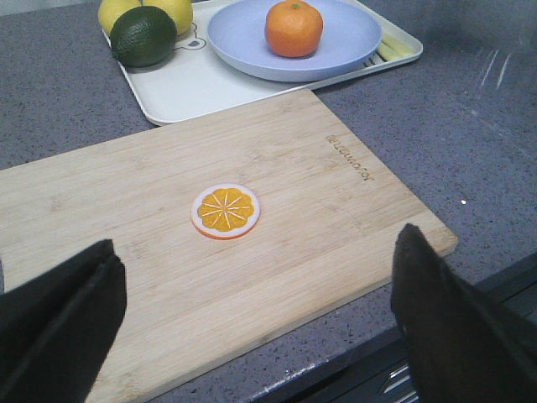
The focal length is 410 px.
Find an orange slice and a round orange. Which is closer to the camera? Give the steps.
Orange slice: at (224, 211), depth: about 34.0 cm
Round orange: at (294, 25), depth: about 48.7 cm
Depths: 34.0 < 48.7
Answer: orange slice
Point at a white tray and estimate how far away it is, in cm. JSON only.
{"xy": [195, 84], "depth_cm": 49.7}
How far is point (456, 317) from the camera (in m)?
0.080
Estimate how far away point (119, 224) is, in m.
0.332
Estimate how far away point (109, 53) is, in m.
0.545
